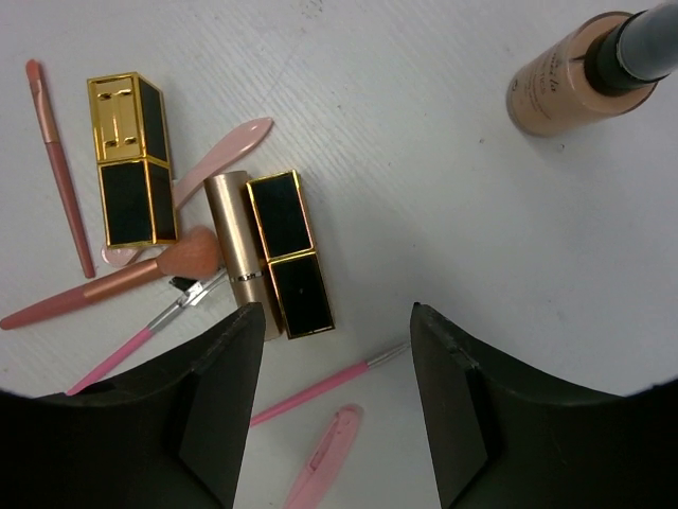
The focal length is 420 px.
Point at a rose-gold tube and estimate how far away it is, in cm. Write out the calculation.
Pixel: (234, 222)
Opposite edges: (225, 261), (262, 253)
Size in pixels = sqrt((262 - 225)**2 + (261 - 253)**2) = 38 px
Physical size ~ 1.8 cm
Depth = focal length * physical size / size in pixels = 420 * 1.8 / 38 = 19.9 cm
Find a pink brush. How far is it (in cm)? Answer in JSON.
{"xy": [248, 135], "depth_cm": 19.8}
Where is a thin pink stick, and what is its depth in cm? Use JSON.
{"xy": [144, 334], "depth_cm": 21.1}
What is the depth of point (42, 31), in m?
0.193
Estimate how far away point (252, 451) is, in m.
0.220
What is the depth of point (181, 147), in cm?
20.0
